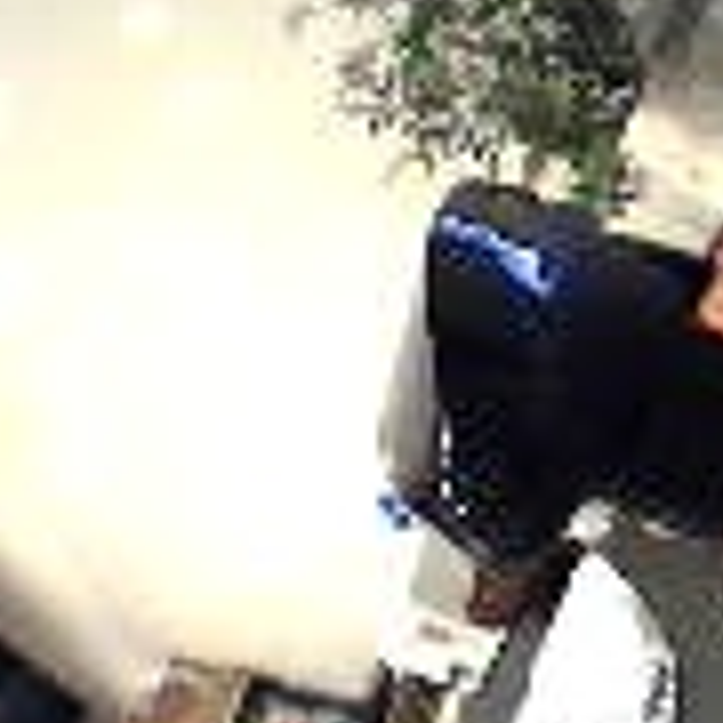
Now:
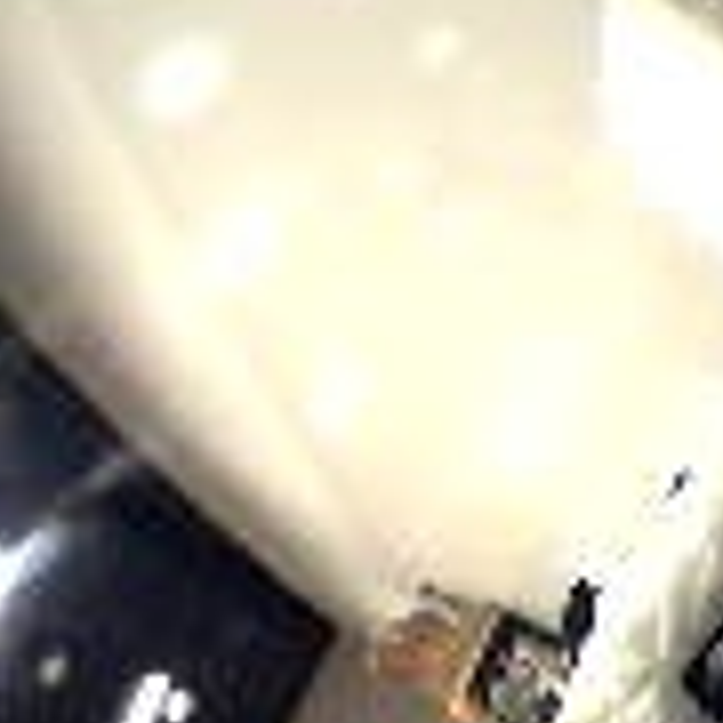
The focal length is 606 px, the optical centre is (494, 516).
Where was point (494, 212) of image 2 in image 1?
[230, 303]
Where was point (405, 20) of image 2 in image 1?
[164, 127]
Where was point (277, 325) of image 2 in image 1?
[23, 393]
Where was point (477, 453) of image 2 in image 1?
[217, 522]
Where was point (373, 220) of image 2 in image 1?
[120, 301]
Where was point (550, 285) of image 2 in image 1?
[279, 369]
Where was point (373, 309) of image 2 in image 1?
[117, 382]
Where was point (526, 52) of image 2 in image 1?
[264, 168]
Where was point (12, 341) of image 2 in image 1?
out of view
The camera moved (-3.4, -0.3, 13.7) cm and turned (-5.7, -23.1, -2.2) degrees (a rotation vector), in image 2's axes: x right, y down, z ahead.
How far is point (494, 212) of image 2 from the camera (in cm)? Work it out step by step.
In image 1: (230, 303)
Lens distortion: too large to triangulate
Depth ≈ 92.9 cm
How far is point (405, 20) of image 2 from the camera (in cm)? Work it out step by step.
In image 1: (164, 127)
Lens distortion: too large to triangulate
Depth ≈ 67.2 cm
